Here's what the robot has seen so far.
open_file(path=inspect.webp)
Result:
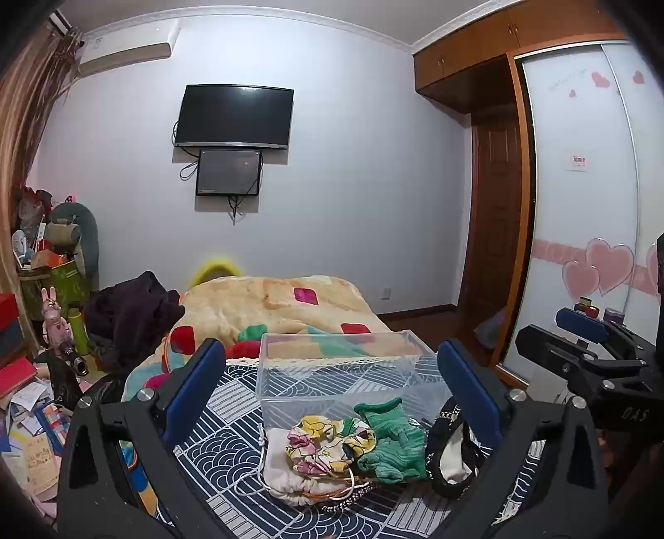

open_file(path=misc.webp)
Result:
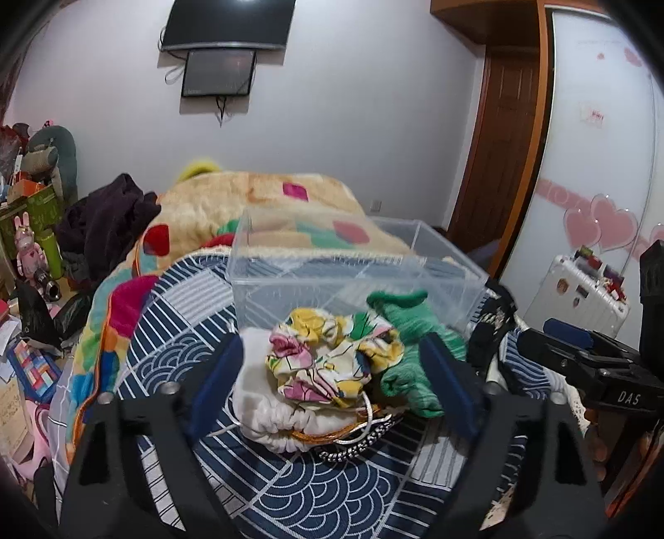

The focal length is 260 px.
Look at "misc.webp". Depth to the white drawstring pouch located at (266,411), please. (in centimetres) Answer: approx. 12.5 cm
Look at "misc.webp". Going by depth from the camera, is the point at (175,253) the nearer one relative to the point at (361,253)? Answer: no
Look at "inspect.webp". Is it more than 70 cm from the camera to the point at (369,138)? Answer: yes
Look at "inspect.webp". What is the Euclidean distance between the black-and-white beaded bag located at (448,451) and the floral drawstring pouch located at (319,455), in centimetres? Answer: approx. 12.4 cm
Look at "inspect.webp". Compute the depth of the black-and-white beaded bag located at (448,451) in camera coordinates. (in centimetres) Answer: approx. 18.0 cm
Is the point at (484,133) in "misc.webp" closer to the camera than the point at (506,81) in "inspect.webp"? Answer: no
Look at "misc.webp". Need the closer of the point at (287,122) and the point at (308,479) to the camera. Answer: the point at (308,479)
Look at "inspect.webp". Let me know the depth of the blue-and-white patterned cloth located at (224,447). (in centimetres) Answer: approx. 22.0 cm
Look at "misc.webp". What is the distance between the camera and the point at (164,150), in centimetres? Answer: approx. 111.5 cm
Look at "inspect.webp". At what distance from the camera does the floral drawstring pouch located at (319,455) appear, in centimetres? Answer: approx. 18.4 cm
